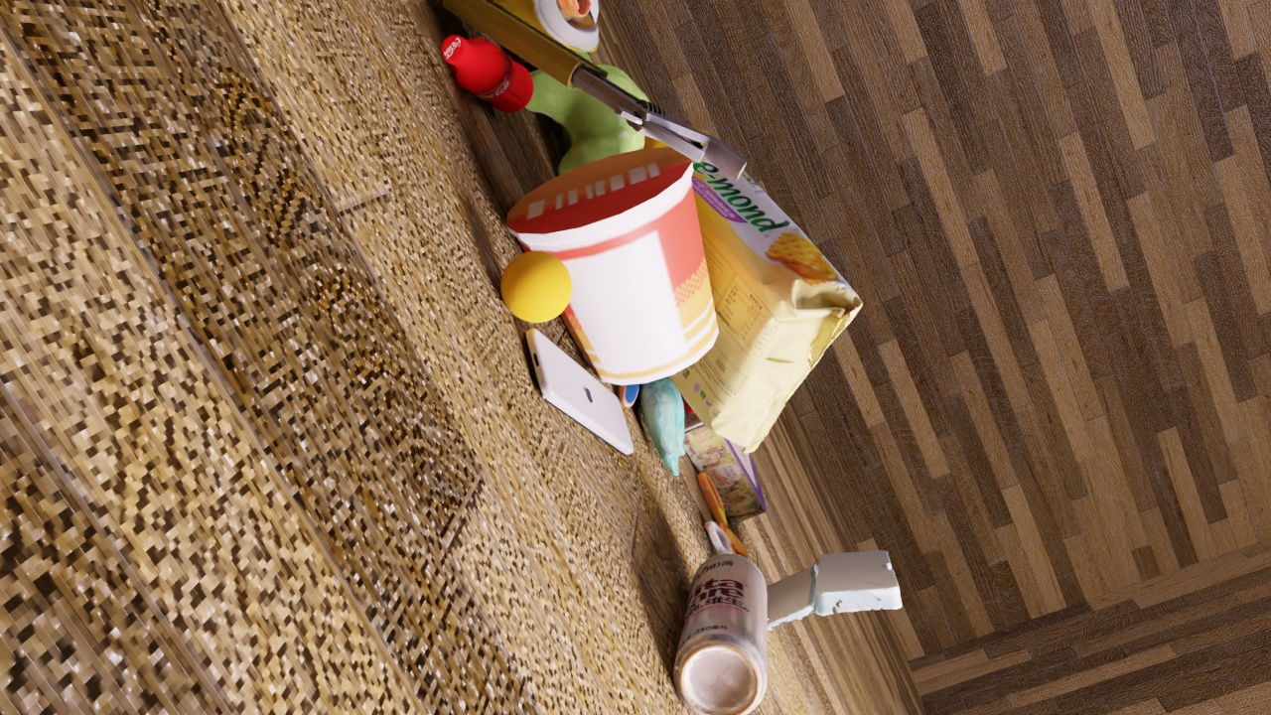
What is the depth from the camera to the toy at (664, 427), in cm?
74.0
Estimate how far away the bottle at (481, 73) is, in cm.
62.2
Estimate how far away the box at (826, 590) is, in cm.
80.1
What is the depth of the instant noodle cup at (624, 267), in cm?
60.9
